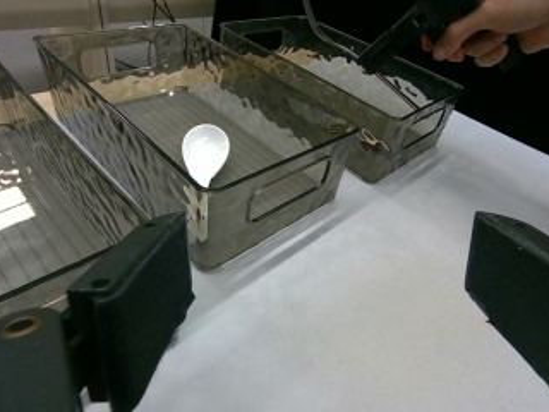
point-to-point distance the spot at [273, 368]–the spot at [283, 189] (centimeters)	16.6
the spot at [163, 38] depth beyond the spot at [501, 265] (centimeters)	33.7
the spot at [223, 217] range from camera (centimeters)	23.9
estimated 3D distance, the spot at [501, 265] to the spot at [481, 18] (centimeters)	30.9
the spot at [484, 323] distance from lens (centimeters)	26.3
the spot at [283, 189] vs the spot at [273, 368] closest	spot at [273, 368]
